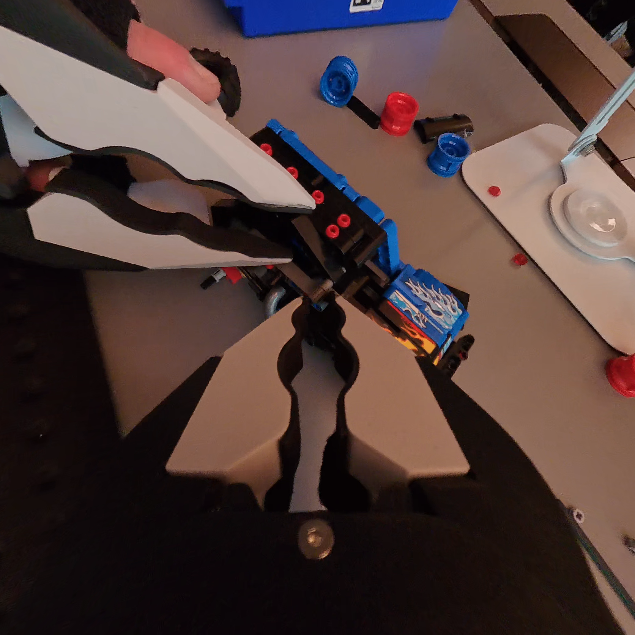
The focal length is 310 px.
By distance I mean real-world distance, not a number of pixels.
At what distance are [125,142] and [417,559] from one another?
13.5cm

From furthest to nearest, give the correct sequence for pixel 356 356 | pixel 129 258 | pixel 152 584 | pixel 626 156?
pixel 626 156, pixel 129 258, pixel 356 356, pixel 152 584

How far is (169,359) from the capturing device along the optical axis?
18.7 cm

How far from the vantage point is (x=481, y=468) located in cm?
6.3

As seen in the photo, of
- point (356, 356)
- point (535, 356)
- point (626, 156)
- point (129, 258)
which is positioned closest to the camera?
point (356, 356)

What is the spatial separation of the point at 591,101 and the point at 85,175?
0.520m

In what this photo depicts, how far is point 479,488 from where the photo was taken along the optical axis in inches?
2.33

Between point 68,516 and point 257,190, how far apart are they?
164mm

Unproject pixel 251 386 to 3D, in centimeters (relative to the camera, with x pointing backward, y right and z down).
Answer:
(-8.3, -1.8, 1.9)

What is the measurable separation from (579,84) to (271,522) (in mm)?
557

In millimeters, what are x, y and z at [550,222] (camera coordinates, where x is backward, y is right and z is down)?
(-277, 211, -85)

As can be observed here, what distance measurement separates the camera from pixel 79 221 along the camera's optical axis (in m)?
0.120

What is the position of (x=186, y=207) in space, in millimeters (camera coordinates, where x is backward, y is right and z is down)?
(-152, -64, -54)

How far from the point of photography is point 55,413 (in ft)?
0.492

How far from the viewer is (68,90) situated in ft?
0.302

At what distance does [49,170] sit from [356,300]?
144mm

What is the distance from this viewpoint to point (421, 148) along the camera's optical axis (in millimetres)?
292

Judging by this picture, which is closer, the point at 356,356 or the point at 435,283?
the point at 356,356

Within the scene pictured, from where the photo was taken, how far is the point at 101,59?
0.288 feet

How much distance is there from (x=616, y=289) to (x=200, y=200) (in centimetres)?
33.3

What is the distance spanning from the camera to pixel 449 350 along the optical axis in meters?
0.174

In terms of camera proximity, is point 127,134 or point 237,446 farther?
point 127,134

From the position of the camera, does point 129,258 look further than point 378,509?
Yes
